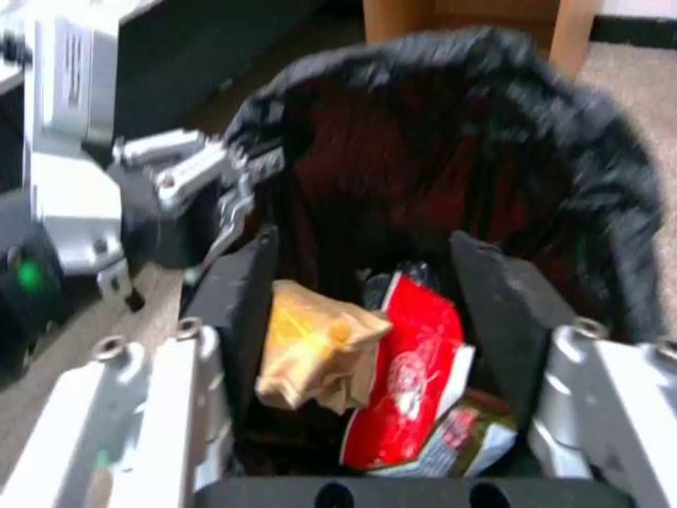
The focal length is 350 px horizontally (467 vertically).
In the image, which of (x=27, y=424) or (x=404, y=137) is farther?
(x=27, y=424)

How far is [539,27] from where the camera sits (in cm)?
81.4

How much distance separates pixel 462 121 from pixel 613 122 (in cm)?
8.4

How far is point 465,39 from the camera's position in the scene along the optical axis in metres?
0.213

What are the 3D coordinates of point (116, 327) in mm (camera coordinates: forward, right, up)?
(618, -407, -99)

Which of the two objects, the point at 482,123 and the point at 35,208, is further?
the point at 482,123

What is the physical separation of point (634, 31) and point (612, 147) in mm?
872

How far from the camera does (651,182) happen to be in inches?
7.32

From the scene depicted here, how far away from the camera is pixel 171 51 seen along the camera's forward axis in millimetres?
570

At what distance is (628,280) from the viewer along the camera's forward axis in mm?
178

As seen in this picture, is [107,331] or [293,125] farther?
[107,331]

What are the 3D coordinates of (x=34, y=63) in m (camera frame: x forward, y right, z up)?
(0.139, -0.125, 0.059)

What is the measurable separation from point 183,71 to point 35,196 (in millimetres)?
539

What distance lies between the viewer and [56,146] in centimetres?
14.9

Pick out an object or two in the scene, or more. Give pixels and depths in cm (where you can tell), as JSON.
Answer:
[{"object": "crumpled brown paper bag", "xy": [317, 346]}, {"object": "red-and-white packet", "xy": [413, 373]}, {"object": "wrapper", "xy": [465, 437], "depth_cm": 25.8}]

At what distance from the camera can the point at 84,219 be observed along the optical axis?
0.486 feet

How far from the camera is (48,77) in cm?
14.1

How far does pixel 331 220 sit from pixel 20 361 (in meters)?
0.204
